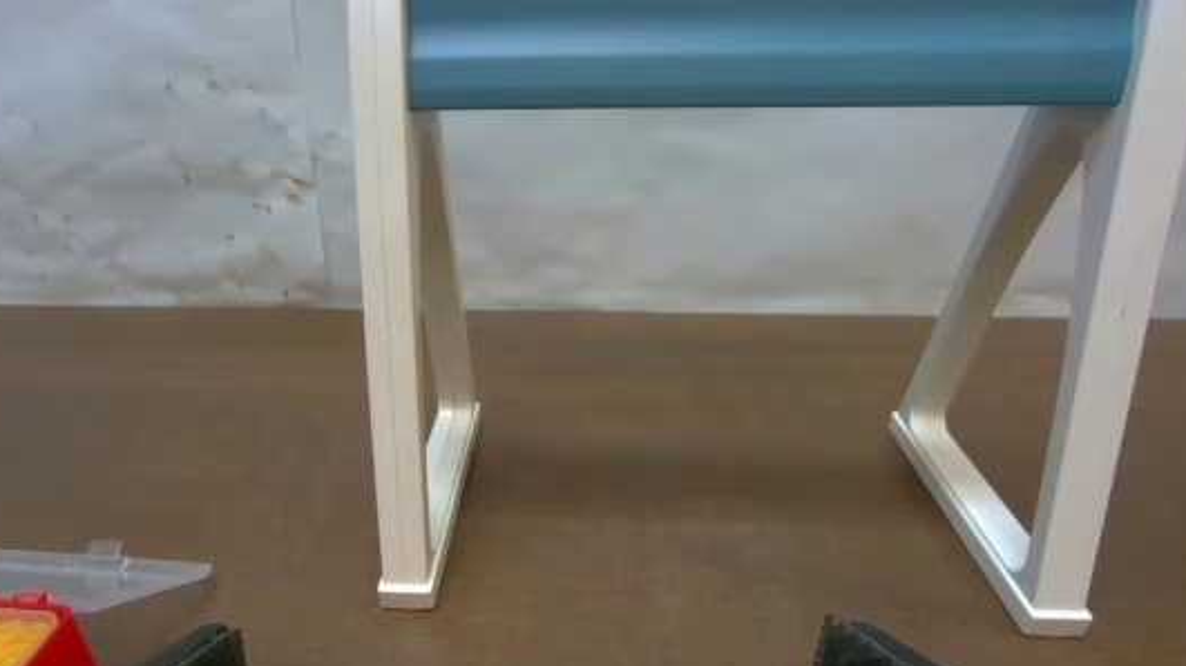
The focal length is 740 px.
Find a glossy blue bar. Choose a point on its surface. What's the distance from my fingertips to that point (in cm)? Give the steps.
Where the fingertips would meet: pixel (536, 632), depth ~ 9.9 cm
Glossy blue bar: pixel (505, 54), depth ~ 27.5 cm
Forward = object depth - fingertip depth = 27.5 - 9.9 = 17.6 cm
Right of the fingertips ~ -1.1 cm
Down from the fingertips ~ -16.3 cm
Distance = sqrt(forward**2 + right**2 + down**2) = sqrt(17.6**2 + (-1.1)**2 + (-16.3)**2) = 24.0 cm
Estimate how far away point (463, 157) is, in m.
0.590
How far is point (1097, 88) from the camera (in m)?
0.261
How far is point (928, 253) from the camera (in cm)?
59.8
